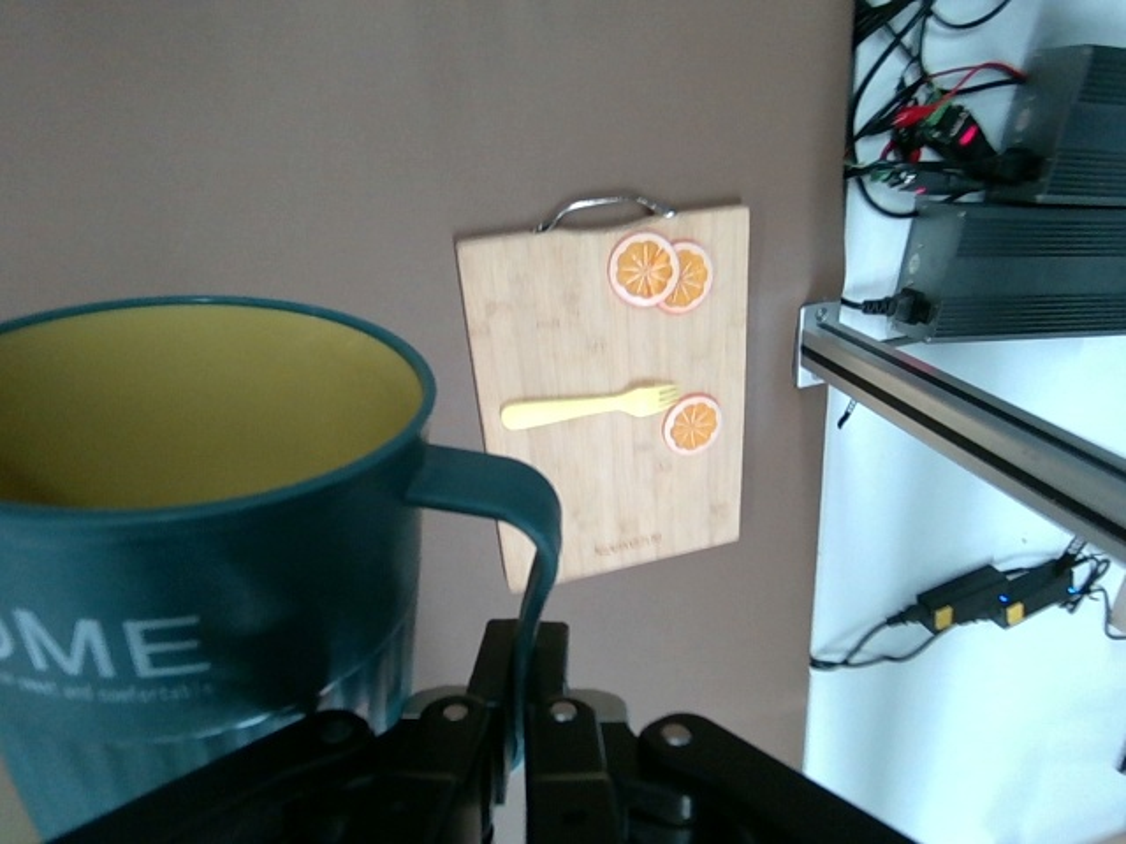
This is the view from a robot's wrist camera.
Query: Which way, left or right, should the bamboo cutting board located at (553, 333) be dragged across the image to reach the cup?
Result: left
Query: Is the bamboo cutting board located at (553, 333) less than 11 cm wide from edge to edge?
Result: Nope.
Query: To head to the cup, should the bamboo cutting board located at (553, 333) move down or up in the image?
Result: down
